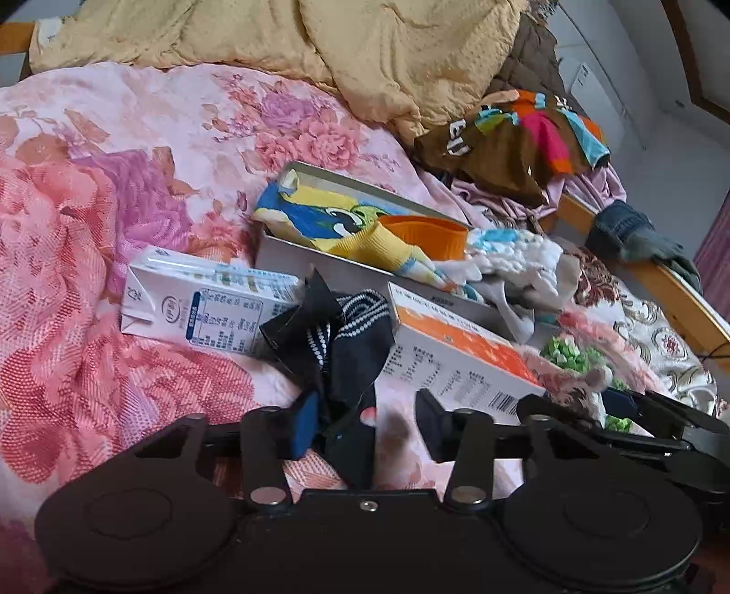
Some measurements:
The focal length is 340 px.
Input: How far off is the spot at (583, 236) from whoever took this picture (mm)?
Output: Roughly 622 mm.
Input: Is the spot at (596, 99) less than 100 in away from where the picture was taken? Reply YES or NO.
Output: YES.
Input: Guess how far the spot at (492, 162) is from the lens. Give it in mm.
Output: Roughly 661 mm.
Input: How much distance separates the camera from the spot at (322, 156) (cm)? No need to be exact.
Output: Roughly 58 cm.
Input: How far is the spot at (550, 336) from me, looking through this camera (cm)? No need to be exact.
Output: Roughly 32 cm.
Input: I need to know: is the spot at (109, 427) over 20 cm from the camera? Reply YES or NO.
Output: NO.
